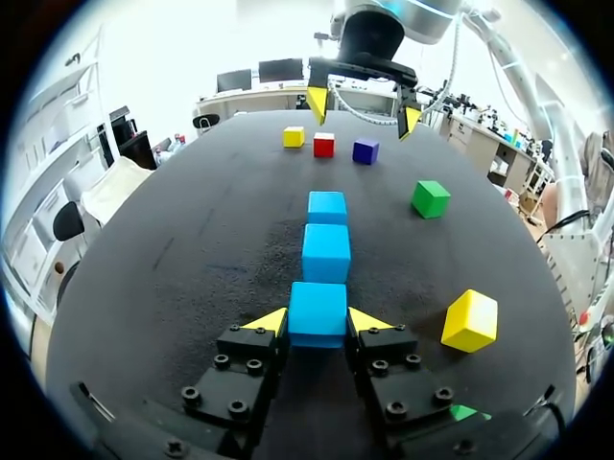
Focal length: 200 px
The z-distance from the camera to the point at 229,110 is 259.7 centimetres.
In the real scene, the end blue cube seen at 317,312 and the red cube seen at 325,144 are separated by 25.6 centimetres, point to point.
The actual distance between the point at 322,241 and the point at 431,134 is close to 57.4 centimetres.
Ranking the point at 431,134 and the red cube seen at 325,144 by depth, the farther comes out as the point at 431,134.
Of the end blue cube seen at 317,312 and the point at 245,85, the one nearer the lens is the end blue cube seen at 317,312.
